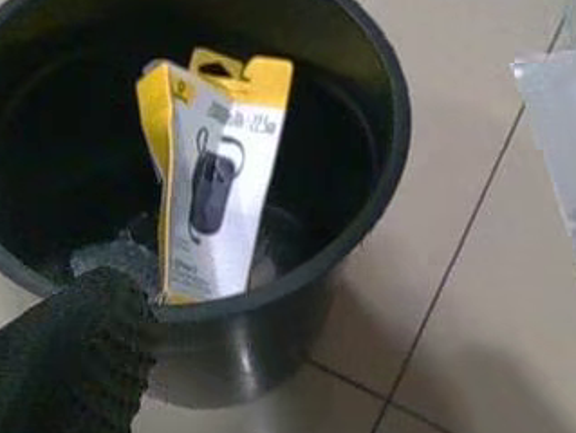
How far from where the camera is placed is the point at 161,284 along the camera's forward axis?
46.9 cm

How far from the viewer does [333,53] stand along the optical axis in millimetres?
479

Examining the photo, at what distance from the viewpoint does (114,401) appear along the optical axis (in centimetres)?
8.8

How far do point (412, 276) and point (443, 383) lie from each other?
10.0 centimetres

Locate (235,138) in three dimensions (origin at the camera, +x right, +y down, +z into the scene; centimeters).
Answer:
(-3.6, -5.4, 51.1)

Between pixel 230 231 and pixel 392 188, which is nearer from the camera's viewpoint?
pixel 392 188

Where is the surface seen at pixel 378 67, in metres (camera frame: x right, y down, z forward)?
(0.054, -0.088, 0.435)

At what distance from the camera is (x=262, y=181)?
50.5 cm

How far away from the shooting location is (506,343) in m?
0.629

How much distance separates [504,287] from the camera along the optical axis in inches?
25.75

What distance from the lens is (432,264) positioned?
2.174ft

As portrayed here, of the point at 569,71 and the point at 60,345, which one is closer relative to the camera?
the point at 60,345

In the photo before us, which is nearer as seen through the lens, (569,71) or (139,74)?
(569,71)

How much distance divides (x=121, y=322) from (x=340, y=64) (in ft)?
1.341

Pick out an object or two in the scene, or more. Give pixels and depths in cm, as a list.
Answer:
- yellow carded package (213, 175): 50.7 cm

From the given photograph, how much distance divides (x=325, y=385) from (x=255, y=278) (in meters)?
0.116

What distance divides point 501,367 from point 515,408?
3.7 cm

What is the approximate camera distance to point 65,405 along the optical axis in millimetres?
74
